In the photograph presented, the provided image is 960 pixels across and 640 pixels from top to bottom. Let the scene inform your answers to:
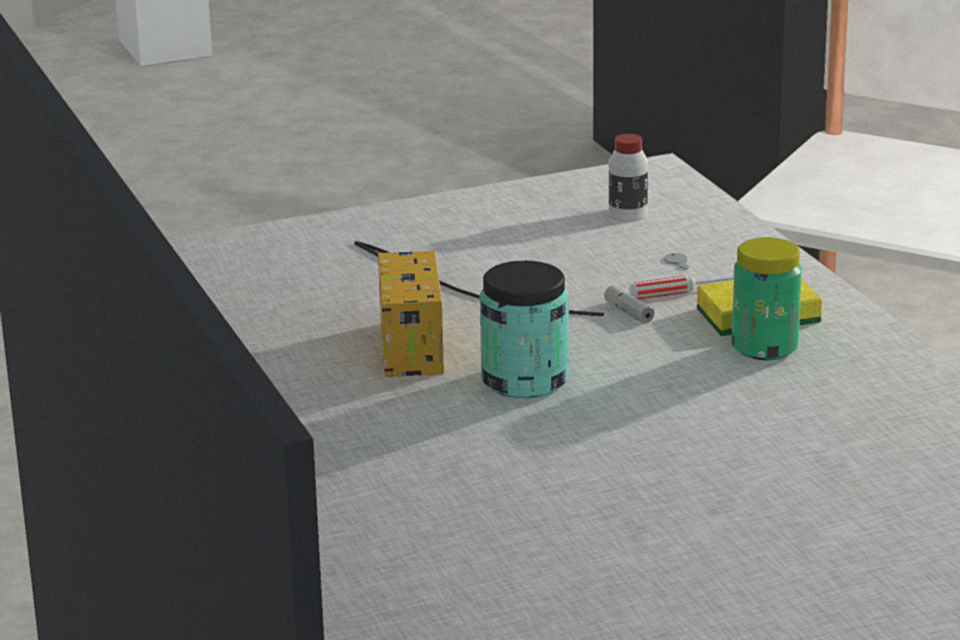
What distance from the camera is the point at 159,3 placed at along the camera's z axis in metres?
5.597

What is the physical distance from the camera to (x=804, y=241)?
351.9cm

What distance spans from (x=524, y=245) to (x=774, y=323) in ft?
1.269

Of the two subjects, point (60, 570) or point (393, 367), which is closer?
point (393, 367)

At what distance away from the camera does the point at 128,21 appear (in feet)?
18.636

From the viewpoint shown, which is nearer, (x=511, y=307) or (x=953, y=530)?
(x=953, y=530)

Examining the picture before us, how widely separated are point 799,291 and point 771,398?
122 millimetres

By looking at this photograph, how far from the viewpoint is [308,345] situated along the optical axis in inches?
93.69

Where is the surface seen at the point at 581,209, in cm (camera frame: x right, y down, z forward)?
(11.5, -12.6, 268.9)

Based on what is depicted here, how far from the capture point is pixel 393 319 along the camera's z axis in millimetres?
2285

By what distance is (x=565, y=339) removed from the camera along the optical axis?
2.260 m

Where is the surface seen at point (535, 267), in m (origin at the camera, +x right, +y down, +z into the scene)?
(0.053, -0.050, 2.267)

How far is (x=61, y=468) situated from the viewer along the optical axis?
94.49 inches

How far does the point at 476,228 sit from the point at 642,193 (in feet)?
0.623

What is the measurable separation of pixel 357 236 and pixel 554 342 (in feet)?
1.484

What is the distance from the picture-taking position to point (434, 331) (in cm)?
229.4
